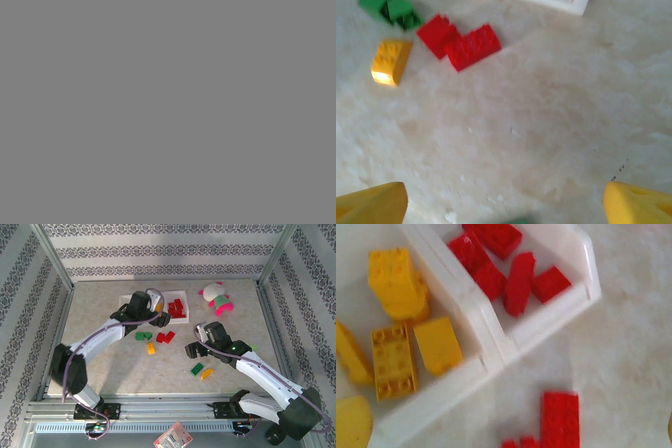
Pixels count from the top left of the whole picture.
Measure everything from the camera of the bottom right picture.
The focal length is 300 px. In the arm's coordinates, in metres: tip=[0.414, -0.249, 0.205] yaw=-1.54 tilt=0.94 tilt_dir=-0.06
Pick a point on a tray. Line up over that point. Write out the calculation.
Tray: at (583, 272)
Where the gripper would land: (492, 443)
Gap right in the image ≈ 0.078 m
Gap up in the image ≈ 0.147 m
Image right, in the arm's axes = (cos(yaw), sin(yaw)) = (cos(-1.54), sin(-1.54)) = (0.031, -1.000)
Image up, in the arm's axes = (-sin(yaw), cos(yaw)) = (1.000, 0.031)
Move = gap right × image right + gap up × image up = 0.078 × (0.031, -1.000) + 0.147 × (1.000, 0.031) = (0.149, -0.073) m
New position = tip + move = (0.414, -0.249) + (0.149, -0.073) = (0.563, -0.322) m
Length of the move = √(0.149² + (-0.073)²) = 0.166 m
Lined up to begin with (within 0.02 m)? 0.166 ≥ 0.02, so no
